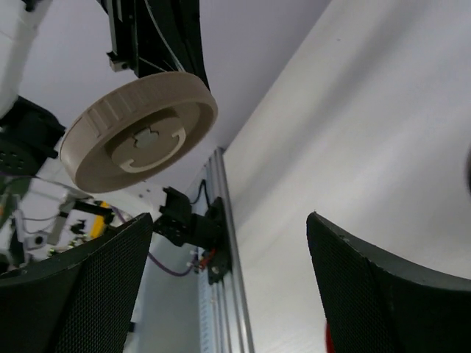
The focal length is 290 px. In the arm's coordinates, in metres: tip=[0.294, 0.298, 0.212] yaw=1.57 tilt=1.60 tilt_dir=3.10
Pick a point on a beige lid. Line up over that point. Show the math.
Beige lid: pixel (143, 126)
Where the gripper would land: (428, 299)
Gap right in the picture ≈ -0.024 m
Gap up in the picture ≈ 0.065 m
Picture right, in the arm's axes = (cos(yaw), sin(yaw)) = (cos(1.57), sin(1.57)) = (0.001, 1.000)
Picture up, in the arm's axes = (-sin(yaw), cos(yaw)) = (-1.000, 0.001)
Move = gap right × picture right + gap up × picture up = -0.024 × (0.001, 1.000) + 0.065 × (-1.000, 0.001) = (-0.065, -0.024) m
Target = tip + move = (0.294, 0.298) + (-0.065, -0.024) = (0.229, 0.274) m
Length of the move = √((-0.065)² + (-0.024)²) = 0.069 m
Lined up before moving (within 0.02 m)? 0.069 ≥ 0.02, so no
